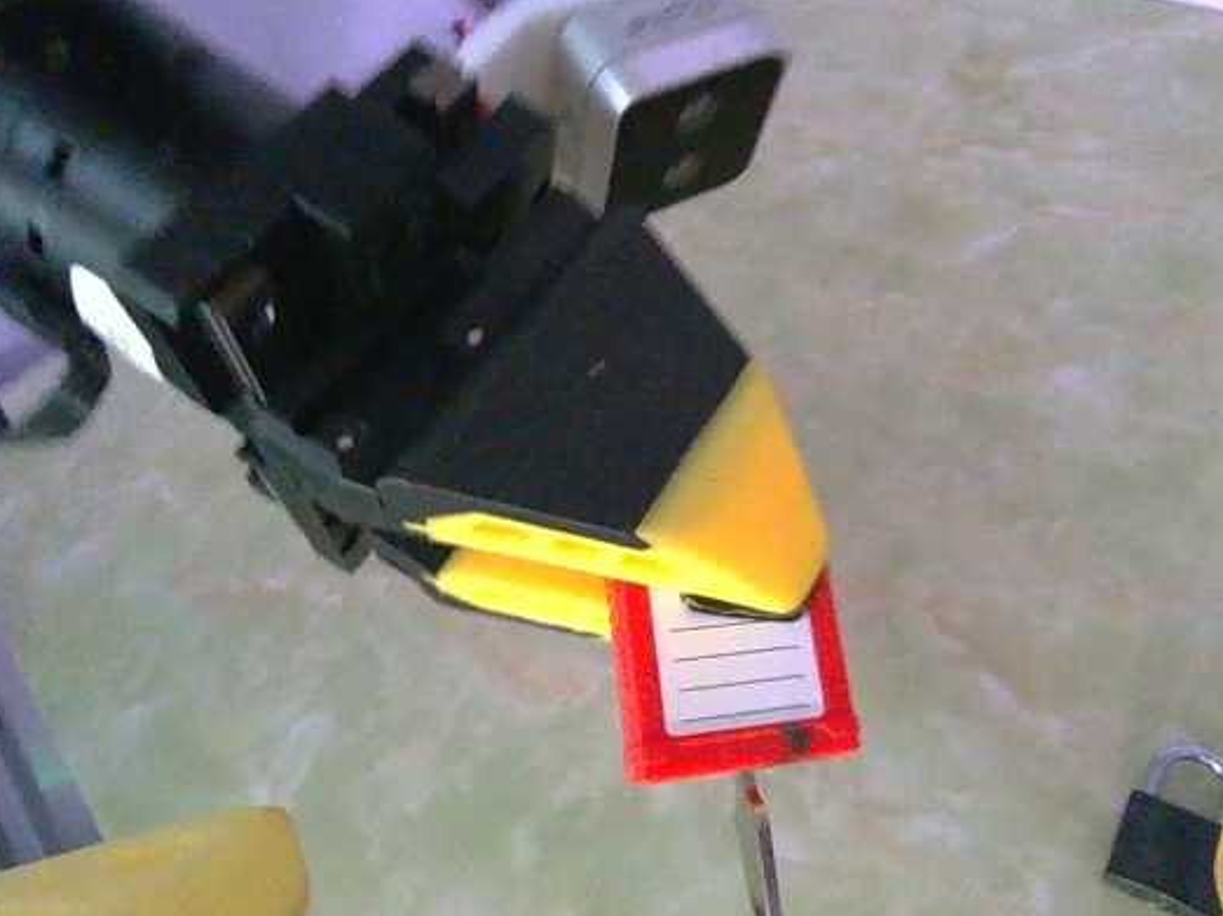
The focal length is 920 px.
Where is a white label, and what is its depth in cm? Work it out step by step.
Location: (732, 673)
Opposite edges: (659, 664), (813, 645)
Apparent span = sqrt((813 - 659)**2 + (664 - 645)**2) = 155 px
Real span ~ 2.6 cm
Depth = focal length * real span / apparent span = 920 * 2.6 / 155 = 15.4 cm
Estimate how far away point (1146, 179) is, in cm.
46.4
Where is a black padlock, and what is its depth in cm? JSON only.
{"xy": [1165, 846], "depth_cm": 26.5}
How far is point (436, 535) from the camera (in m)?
0.142
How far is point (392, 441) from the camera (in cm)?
13.2
